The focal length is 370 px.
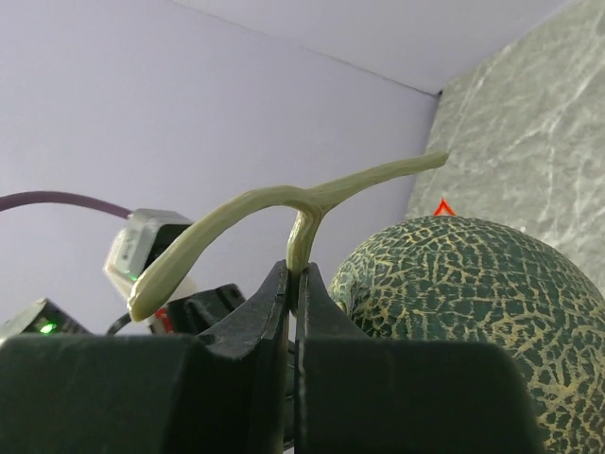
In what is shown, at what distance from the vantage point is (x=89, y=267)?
677 millimetres

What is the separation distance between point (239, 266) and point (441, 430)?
0.713m

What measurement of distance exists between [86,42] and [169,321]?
674 millimetres

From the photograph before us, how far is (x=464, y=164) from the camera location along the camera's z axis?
1.863 ft

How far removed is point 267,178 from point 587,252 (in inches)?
20.89

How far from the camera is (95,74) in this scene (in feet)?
2.192

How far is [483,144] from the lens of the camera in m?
0.531

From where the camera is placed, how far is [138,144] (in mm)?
685

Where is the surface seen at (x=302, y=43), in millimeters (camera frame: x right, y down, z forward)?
(-15, -351, 718)

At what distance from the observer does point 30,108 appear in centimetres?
65.3

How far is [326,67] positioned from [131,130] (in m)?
0.391

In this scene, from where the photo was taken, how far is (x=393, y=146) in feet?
2.502

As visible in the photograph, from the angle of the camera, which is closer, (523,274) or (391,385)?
(391,385)

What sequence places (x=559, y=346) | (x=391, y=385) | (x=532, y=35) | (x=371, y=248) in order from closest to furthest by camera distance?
(x=391, y=385) < (x=559, y=346) < (x=371, y=248) < (x=532, y=35)

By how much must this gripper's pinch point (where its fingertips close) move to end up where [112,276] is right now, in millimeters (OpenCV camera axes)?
(-116, 13, 77)

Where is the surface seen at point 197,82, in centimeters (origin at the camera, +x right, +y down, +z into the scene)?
(-21.3, -26.9, 69.9)

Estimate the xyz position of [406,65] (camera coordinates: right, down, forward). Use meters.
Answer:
(0.181, -0.297, 0.690)

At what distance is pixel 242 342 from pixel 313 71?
2.418ft

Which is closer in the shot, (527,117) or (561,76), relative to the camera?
(561,76)

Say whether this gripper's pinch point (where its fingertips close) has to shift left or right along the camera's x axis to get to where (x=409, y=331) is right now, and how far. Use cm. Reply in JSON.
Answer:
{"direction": "right", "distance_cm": 3.6}

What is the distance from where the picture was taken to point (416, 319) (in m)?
0.115

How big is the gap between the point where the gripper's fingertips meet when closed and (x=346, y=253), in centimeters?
61.1

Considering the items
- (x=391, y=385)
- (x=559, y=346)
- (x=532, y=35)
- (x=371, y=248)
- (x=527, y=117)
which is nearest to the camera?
(x=391, y=385)

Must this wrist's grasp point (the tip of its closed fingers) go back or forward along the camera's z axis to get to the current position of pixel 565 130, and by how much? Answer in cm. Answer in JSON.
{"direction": "forward", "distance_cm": 23.9}

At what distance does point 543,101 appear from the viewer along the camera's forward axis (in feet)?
1.429

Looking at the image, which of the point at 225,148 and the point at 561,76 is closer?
the point at 561,76

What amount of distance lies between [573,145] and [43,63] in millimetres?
818
